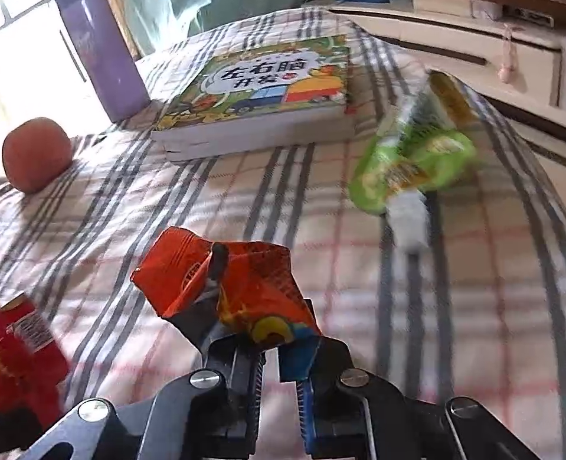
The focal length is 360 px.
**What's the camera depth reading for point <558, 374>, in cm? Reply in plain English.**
Around 10.3 centimeters.

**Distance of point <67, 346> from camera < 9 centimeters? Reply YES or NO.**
NO.

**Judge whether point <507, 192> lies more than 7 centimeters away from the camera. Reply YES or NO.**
YES.

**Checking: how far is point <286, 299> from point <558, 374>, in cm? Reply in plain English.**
About 11.3 centimeters, straight-line.

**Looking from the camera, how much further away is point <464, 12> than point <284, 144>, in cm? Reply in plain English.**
Roughly 62.9 centimeters.

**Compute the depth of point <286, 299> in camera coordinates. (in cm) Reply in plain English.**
About 10.5 centimeters.

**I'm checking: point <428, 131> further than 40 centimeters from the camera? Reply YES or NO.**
NO.

